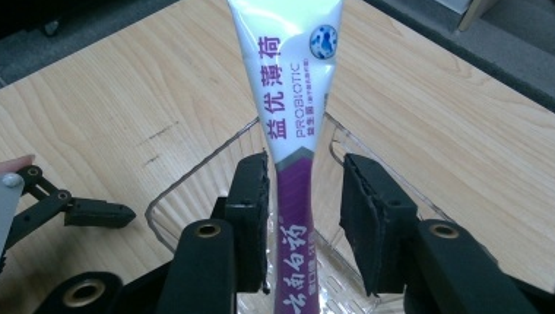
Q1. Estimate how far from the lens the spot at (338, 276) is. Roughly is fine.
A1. I'd say 21 centimeters.

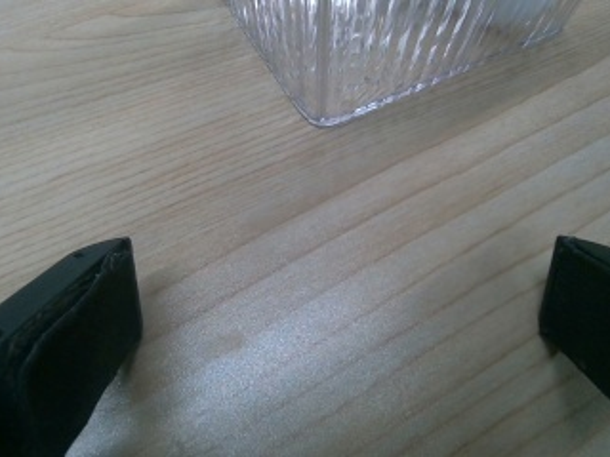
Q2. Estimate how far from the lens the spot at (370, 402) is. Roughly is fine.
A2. I'd say 9 centimeters.

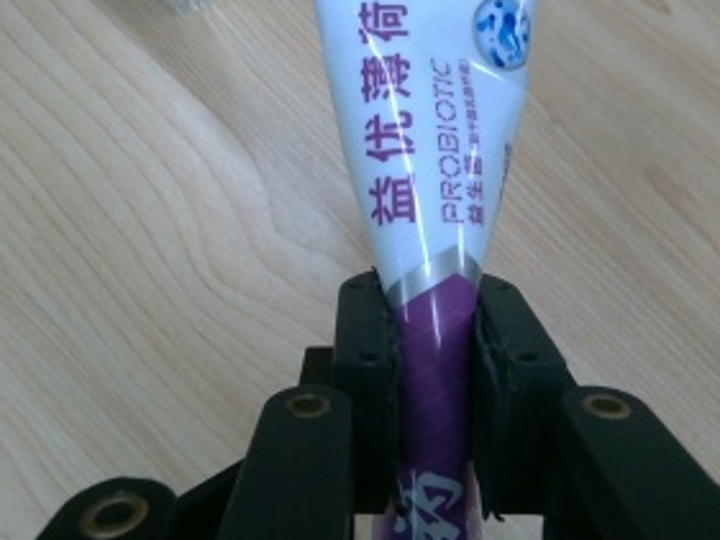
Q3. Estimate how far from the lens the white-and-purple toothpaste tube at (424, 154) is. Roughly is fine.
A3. I'd say 9 centimeters.

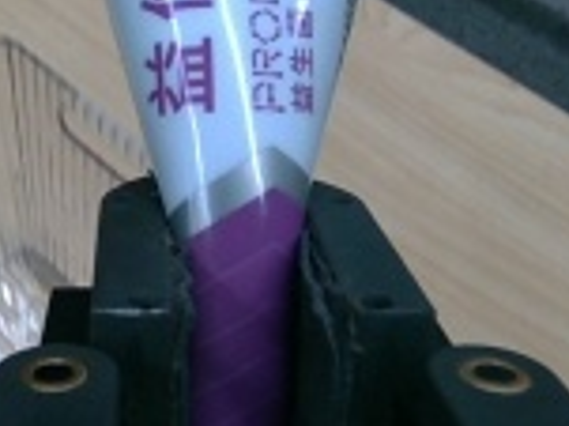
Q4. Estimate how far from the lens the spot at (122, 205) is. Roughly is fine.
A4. I'd say 9 centimeters.

